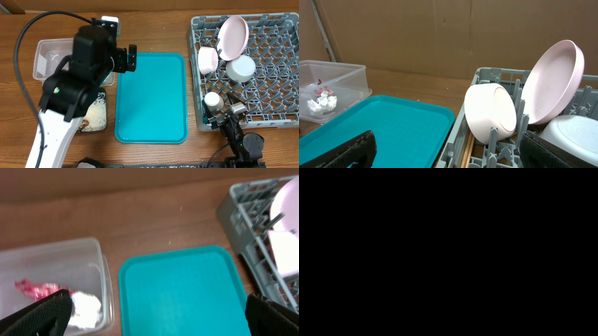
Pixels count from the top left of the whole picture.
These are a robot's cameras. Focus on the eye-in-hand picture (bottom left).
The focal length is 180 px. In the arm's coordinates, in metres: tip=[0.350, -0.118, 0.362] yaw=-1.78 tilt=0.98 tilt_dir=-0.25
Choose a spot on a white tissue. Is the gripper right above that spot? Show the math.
White tissue: pixel (86, 304)
Spot straight below the gripper: (146, 331)
Error right in the picture ≈ -0.134 m
Error up in the picture ≈ 0.048 m
Picture right, in the arm's axes = (cos(yaw), sin(yaw)) = (cos(-1.78), sin(-1.78)) = (-0.208, -0.978)
Picture up, in the arm's axes = (-sin(yaw), cos(yaw)) = (0.978, -0.208)
Move = error right · picture right + error up · picture up = -0.134 · (-0.208, -0.978) + 0.048 · (0.978, -0.208) = (0.075, 0.121) m
New position = tip + move = (0.350, -0.118) + (0.075, 0.121) = (0.425, 0.003) m
Length of the move = √(0.075² + 0.121²) = 0.142 m
Lined up (within 0.02 m)? 0.142 ≥ 0.02, so no
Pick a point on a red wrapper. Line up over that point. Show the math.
Red wrapper: pixel (35, 288)
Spot straight below the gripper: (146, 331)
Error right in the picture ≈ -0.255 m
Error up in the picture ≈ 0.081 m
Picture right, in the arm's axes = (cos(yaw), sin(yaw)) = (cos(-1.78), sin(-1.78)) = (-0.208, -0.978)
Picture up, in the arm's axes = (-sin(yaw), cos(yaw)) = (0.978, -0.208)
Move = error right · picture right + error up · picture up = -0.255 · (-0.208, -0.978) + 0.081 · (0.978, -0.208) = (0.132, 0.233) m
New position = tip + move = (0.350, -0.118) + (0.132, 0.233) = (0.482, 0.115) m
Length of the move = √(0.132² + 0.233²) = 0.268 m
Lined up already (within 0.02 m)? 0.268 ≥ 0.02, so no
